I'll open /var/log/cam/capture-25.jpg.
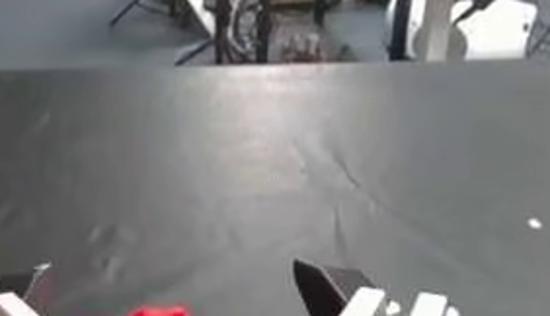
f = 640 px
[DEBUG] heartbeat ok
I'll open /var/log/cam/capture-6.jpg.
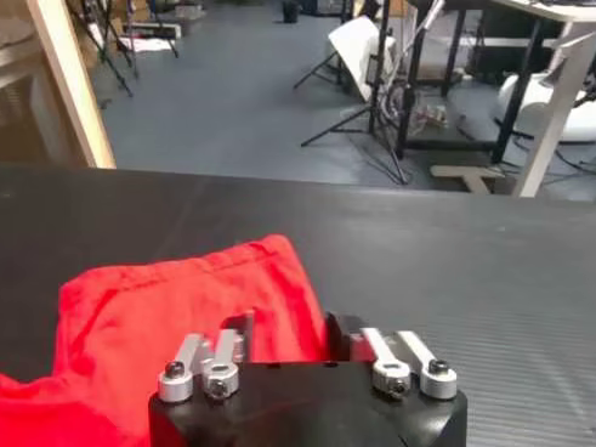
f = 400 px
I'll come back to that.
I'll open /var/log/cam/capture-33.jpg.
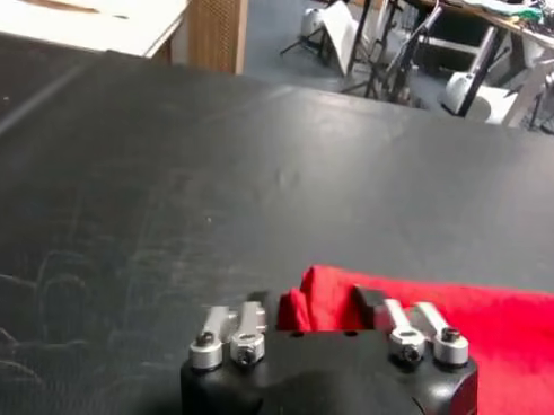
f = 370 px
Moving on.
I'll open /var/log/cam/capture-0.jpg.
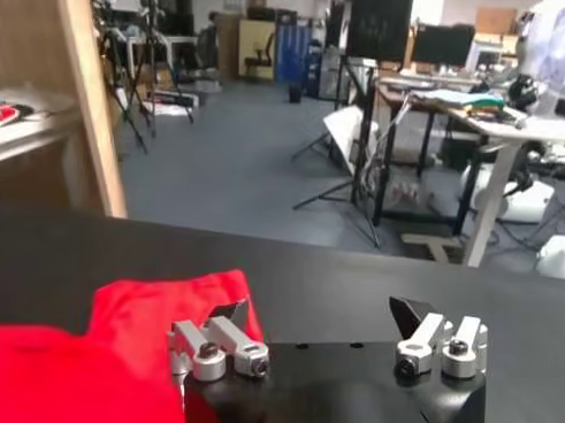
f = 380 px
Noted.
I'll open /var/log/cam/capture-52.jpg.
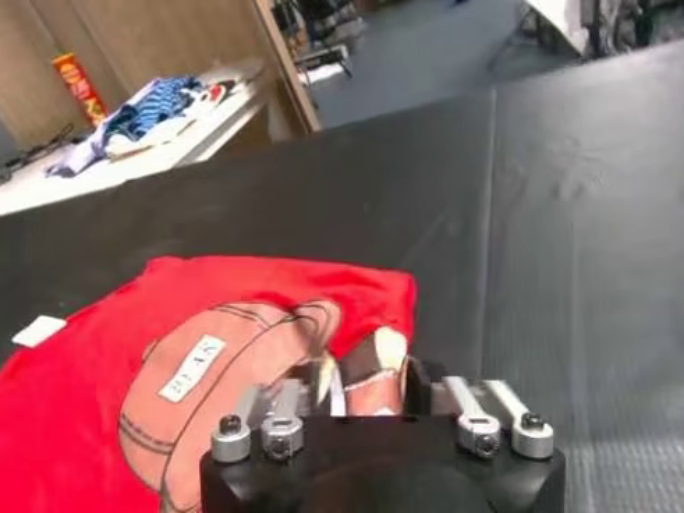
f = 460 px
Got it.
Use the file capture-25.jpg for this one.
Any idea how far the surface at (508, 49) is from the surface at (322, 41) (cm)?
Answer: Best guess: 76.7 centimetres.
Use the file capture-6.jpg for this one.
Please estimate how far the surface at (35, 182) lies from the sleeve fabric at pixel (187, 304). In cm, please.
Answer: Best guess: 21.2 centimetres.
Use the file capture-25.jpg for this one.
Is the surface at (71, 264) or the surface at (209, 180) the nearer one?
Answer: I'd say the surface at (71, 264).
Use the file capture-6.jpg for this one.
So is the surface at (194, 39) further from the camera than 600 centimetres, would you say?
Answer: No
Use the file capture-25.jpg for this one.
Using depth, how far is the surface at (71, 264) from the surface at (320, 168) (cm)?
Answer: About 17.4 centimetres.
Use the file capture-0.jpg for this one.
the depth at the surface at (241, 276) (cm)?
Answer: Its depth is about 38.7 centimetres.
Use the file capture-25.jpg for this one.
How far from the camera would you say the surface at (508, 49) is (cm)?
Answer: Maybe 278.6 centimetres.
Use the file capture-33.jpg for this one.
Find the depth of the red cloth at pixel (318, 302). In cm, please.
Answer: Close to 23.1 centimetres.
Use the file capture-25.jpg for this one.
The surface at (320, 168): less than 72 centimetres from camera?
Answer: Yes
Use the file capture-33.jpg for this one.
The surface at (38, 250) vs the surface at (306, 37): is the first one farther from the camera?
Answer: No
